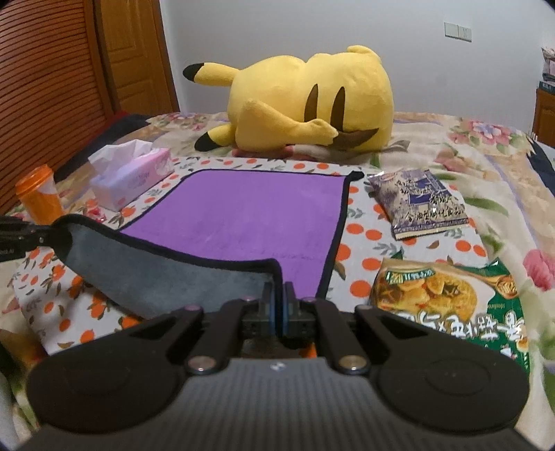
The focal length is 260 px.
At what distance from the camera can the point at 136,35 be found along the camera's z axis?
3.884ft

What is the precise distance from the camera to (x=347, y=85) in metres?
0.428

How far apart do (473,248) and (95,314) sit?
1.450 feet

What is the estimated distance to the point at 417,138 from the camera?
560mm

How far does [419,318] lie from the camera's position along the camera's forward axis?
0.492 ft

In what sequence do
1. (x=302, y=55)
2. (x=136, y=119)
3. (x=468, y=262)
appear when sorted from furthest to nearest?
(x=302, y=55)
(x=136, y=119)
(x=468, y=262)

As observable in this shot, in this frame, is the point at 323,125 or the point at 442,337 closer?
the point at 442,337

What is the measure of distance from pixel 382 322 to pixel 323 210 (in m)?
0.257

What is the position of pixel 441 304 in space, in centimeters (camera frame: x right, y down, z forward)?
(11.9, 5.7, 15.6)

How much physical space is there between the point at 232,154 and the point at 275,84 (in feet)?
0.638

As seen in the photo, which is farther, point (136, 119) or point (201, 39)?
point (201, 39)

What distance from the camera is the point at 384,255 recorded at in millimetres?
256

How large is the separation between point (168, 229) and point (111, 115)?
2.738ft

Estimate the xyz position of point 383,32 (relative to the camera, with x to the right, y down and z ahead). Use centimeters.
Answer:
(58.9, -109.0, 104.4)

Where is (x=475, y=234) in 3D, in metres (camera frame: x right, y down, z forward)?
(0.251, 0.009, 0.258)

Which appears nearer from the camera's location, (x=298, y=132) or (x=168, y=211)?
(x=168, y=211)

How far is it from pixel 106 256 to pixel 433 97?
5.368 feet

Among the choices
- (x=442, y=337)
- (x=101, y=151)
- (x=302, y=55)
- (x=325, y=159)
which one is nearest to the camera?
(x=442, y=337)

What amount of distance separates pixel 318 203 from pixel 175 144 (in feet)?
1.892

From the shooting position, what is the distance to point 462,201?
32.7 cm

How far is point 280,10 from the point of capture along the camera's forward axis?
1.146 metres

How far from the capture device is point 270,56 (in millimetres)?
1366

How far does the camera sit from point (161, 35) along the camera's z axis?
1.380 m
